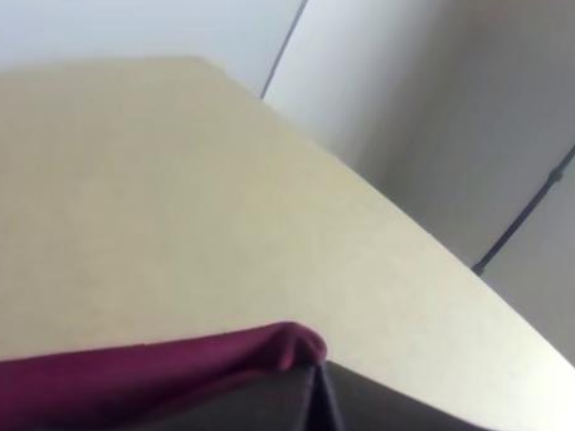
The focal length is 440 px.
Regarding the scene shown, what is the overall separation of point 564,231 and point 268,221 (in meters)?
1.384

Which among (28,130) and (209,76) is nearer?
(28,130)

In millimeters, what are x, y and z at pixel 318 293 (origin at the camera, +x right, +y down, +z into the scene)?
(20, 50, 278)

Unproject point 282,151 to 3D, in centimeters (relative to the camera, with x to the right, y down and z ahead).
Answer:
(-0.5, -6.1, 40.7)

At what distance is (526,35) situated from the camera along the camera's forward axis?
1246mm

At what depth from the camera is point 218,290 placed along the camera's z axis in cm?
24.8

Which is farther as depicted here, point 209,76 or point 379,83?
point 379,83

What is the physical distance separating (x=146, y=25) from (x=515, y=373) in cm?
61.2

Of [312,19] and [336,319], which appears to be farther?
[312,19]

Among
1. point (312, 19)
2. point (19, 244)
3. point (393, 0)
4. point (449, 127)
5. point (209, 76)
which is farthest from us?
point (449, 127)

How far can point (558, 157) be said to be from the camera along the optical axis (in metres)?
1.275

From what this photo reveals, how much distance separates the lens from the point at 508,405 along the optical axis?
0.260m

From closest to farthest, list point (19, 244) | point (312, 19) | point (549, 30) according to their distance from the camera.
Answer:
point (19, 244) < point (312, 19) < point (549, 30)

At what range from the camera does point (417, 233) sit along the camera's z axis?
0.386m

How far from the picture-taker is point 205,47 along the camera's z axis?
672 mm

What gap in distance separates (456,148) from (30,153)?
151.5 cm

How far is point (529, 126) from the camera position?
132.5cm

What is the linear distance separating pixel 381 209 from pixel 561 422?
9.78 inches

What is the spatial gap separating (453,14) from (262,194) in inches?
47.49

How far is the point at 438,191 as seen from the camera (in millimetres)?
1628

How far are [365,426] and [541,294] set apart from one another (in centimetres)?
165.0

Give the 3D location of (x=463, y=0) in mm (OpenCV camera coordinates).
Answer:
(545, -705, 1189)

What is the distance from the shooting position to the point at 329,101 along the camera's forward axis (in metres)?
1.076
